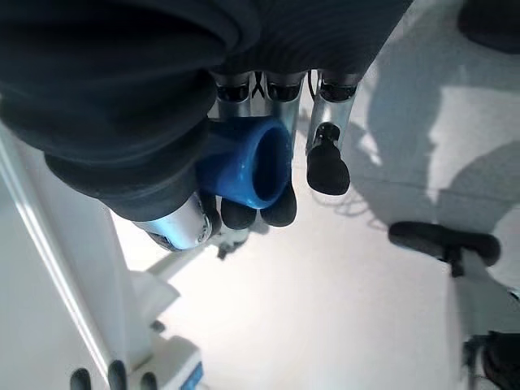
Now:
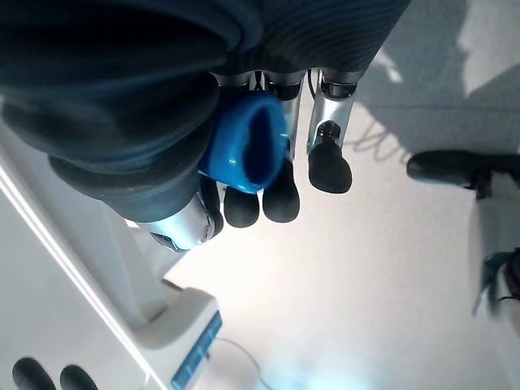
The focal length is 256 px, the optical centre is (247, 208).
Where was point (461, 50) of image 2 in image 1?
[431, 142]
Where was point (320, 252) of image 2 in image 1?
[304, 304]
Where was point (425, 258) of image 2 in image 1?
[403, 321]
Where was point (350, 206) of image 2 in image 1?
[334, 262]
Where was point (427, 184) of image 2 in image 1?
[405, 251]
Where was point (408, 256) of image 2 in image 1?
[387, 317]
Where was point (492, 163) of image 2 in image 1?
[464, 241]
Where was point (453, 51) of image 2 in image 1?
[425, 142]
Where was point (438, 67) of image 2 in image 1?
[413, 153]
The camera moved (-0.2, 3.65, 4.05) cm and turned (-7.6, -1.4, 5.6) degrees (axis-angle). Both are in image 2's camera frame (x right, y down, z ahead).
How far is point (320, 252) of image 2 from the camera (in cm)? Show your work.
Match in image 1: (304, 304)
Lens distortion: small
Without the rotation = (304, 304) rotated by (7.6, 1.4, -5.6) degrees = (316, 261)
Parallax in y = 261 - 252 = 9 px, too small to triangulate
Estimated depth ≈ 77.3 cm
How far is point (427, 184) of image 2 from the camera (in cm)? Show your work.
Match in image 1: (405, 251)
Lens distortion: small
Without the rotation = (405, 251) rotated by (7.6, 1.4, -5.6) degrees = (414, 201)
Parallax in y = 201 - 184 = 17 px
Pixels from centre = 201 - 208 = -7 px
Depth = (focal length · move down - pixels from centre · move ahead) / parallax = (256 · 3.65 - (-7) · 4.05) / 17 = (934.4 - (-28.35)) / 17 = 962.75 / 17 = 56.6 cm
